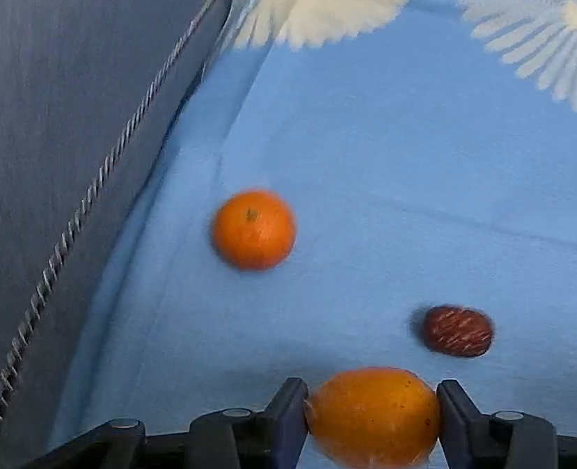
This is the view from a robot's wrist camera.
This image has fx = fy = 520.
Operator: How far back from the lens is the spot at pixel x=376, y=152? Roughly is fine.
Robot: 0.30 m.
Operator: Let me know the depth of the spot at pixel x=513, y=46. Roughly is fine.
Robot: 0.36 m.
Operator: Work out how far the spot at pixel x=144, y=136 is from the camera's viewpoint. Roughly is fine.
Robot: 0.27 m.
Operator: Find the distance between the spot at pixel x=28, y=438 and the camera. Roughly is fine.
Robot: 0.19 m.
